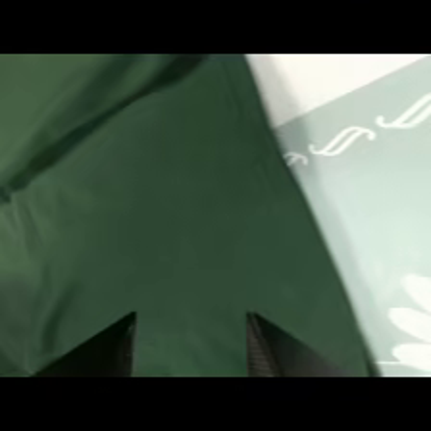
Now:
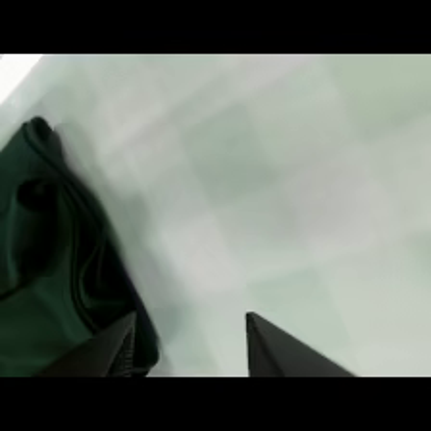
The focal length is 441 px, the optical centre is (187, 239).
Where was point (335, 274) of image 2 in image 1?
out of view
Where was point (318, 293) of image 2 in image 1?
out of view
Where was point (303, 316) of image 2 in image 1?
out of view
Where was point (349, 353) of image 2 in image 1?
out of view
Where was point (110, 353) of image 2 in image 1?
on the gripper
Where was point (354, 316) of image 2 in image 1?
out of view
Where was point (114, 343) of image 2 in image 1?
on the gripper
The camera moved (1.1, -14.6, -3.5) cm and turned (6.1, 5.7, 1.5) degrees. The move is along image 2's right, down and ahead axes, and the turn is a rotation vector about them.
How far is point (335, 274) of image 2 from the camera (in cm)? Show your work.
Match in image 1: out of view, so can't triangulate
Depth by eye ~ 20.6 cm
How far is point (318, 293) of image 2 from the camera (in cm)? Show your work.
Match in image 1: out of view, so can't triangulate
Depth by eye ~ 21.4 cm
